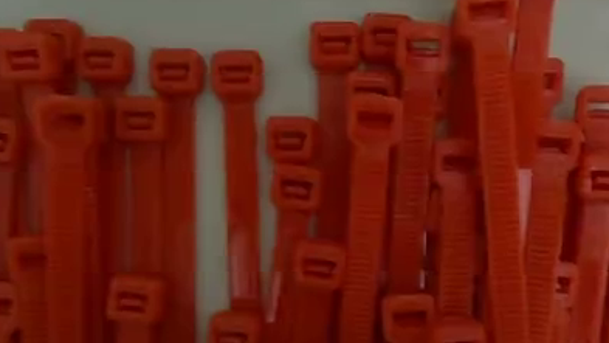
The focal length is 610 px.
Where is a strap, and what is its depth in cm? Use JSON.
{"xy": [332, 39], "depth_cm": 11.2}
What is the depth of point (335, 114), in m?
0.112
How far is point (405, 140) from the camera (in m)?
0.106
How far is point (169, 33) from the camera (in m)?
0.113
